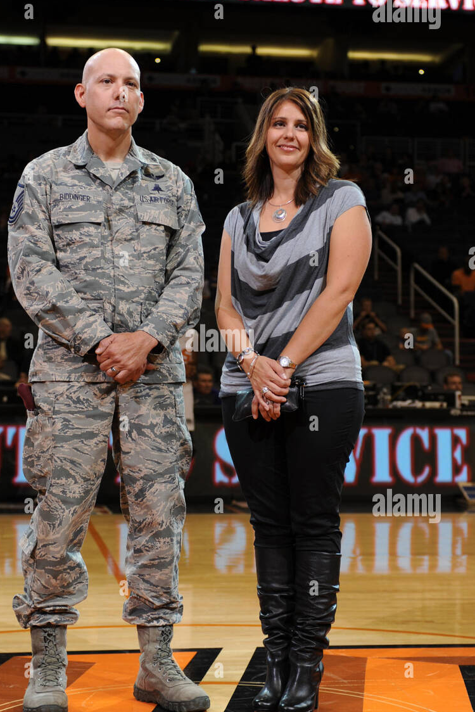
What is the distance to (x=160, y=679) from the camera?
2.83 metres

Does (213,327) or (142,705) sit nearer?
(142,705)

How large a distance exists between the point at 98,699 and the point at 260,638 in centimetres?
100

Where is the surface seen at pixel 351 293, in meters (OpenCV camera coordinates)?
(0.33, -0.18, 2.81)

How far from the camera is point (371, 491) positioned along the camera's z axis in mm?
8880

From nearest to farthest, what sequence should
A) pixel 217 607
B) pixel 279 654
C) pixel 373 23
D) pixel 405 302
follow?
pixel 279 654
pixel 217 607
pixel 405 302
pixel 373 23

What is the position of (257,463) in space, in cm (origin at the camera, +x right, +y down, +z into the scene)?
(6, 31, 286)

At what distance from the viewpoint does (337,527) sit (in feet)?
9.31

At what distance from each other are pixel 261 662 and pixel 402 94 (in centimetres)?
2155

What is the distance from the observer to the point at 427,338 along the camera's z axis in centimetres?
1215

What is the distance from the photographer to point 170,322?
2880 mm

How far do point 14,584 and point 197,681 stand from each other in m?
2.16

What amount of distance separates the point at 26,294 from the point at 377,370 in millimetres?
7792

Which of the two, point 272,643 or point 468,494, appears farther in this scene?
point 468,494

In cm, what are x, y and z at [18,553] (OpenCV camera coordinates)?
(-135, 122, 598)

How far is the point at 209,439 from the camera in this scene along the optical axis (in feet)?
28.8

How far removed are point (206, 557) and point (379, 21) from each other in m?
20.4

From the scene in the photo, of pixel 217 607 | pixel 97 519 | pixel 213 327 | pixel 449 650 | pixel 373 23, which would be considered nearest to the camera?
pixel 449 650

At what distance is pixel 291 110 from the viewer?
9.50 ft

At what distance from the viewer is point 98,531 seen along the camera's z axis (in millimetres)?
7139

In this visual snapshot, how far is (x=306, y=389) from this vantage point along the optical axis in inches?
110

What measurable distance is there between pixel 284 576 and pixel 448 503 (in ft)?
21.3

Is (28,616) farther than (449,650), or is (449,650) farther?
(449,650)
